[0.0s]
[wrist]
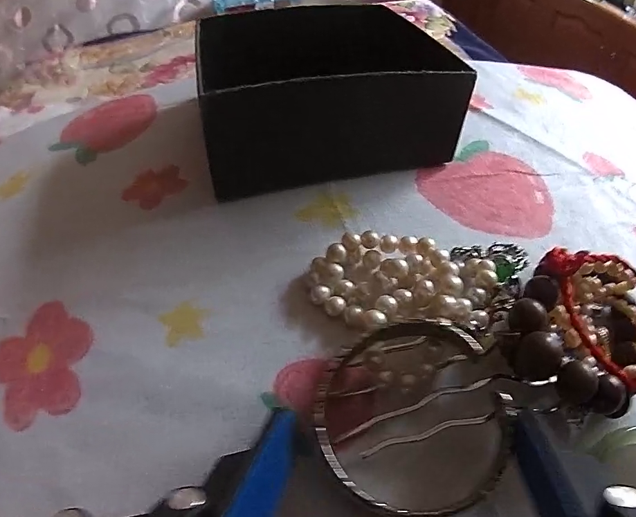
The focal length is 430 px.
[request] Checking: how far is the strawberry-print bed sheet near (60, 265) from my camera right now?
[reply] 176 millimetres
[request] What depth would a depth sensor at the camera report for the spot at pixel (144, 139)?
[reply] 242 millimetres
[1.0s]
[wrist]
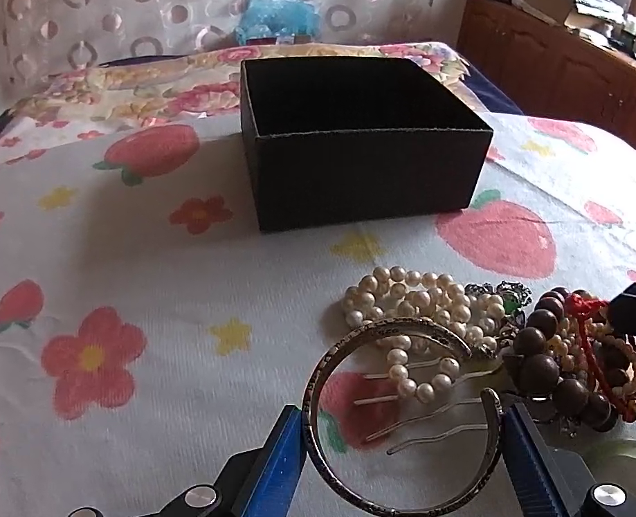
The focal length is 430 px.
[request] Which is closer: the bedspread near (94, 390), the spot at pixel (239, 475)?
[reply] the spot at pixel (239, 475)
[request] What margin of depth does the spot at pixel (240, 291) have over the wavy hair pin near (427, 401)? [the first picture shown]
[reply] 38 millimetres
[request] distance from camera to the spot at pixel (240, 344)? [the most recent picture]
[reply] 176 millimetres
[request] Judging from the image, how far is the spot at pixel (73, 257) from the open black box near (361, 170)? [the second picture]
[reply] 165 millimetres
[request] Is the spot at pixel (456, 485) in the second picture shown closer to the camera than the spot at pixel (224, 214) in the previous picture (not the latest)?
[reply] yes
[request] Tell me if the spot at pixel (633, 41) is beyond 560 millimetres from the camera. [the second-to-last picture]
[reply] yes
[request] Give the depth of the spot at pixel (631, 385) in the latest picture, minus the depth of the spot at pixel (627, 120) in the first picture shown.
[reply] -162 millimetres
